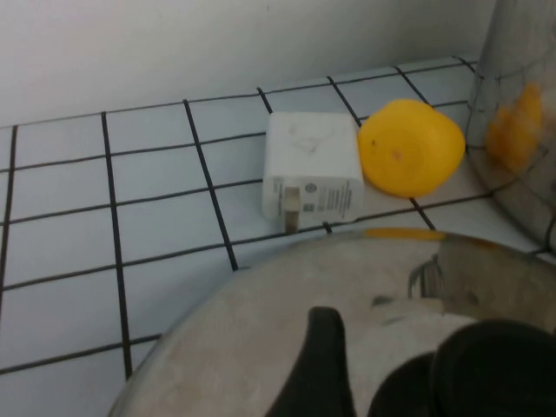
how far is the spot at <281, 101> from the point near <410, 146> in real life Around 147 mm.
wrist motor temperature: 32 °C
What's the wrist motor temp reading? It's reading 32 °C.
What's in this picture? A white power adapter and a rounded yellow object sit on a white surface with a black grid, behind a shiny round metal item and next to a shiny metal container, with dark gripper parts in the foreground.
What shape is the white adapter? It's roughly a cube.
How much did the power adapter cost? I can't tell its price from the photo.
Which has the larger depth value, the spot at <56, 296> or the spot at <136, 222>? The spot at <136, 222>.
Which is further into the scene, the point near <410, 146> or the spot at <281, 101>? The spot at <281, 101>.
Give me the range from the camera to the spot at <37, 208>. Around 311 mm.
